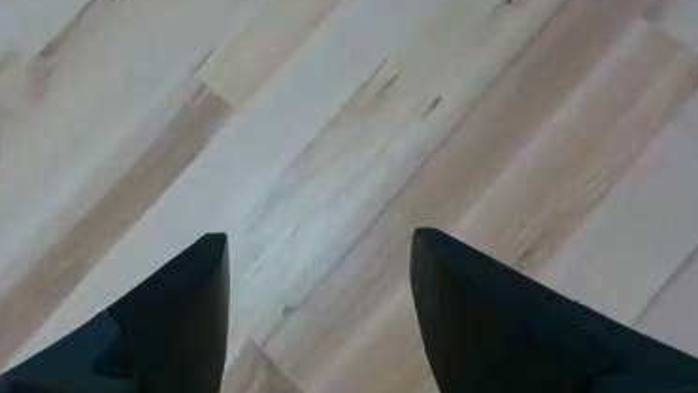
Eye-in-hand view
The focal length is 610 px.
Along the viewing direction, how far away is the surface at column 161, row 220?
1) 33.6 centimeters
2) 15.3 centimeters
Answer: 1
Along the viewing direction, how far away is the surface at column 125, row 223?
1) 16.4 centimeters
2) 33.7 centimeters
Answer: 2
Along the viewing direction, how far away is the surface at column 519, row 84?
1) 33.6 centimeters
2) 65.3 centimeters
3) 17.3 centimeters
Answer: 1
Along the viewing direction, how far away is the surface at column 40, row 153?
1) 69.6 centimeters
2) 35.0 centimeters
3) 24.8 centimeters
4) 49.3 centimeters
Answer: 2
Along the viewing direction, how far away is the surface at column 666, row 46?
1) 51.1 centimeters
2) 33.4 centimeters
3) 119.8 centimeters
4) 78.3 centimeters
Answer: 2
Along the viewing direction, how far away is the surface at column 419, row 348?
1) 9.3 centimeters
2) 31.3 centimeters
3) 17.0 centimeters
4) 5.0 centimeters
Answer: 2
